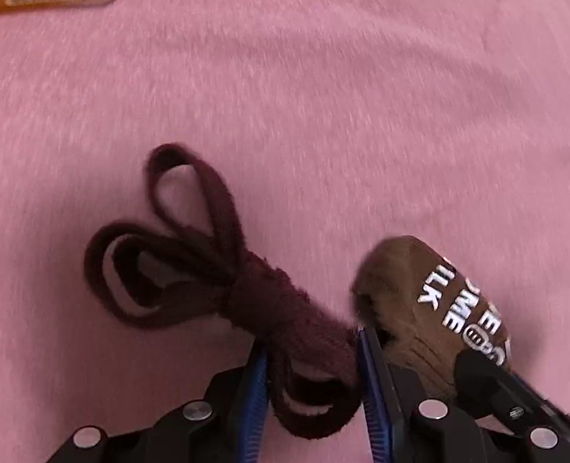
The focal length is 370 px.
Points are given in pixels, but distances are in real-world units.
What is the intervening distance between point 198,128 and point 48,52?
0.196 ft

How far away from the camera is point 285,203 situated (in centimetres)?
12.3

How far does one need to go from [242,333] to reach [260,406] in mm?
32

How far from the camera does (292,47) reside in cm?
12.3

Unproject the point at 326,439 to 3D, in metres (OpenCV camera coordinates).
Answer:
(0.015, 0.081, 0.129)

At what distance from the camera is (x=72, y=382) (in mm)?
96

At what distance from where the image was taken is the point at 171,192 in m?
0.110

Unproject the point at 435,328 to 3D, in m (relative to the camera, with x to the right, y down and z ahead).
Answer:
(0.057, 0.037, 0.129)

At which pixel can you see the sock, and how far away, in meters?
[436,304], 0.131 meters

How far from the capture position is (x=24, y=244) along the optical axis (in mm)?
92

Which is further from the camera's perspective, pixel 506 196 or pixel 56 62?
pixel 506 196

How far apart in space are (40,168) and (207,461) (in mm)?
92

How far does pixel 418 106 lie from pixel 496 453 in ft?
0.434

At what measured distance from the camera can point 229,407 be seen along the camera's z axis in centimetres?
7.9

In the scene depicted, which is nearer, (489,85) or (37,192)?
(37,192)

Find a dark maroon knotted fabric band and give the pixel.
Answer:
(219, 269)

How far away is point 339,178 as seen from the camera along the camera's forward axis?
13.0 cm

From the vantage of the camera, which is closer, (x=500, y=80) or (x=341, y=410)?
(x=341, y=410)

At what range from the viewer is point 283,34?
0.121 m
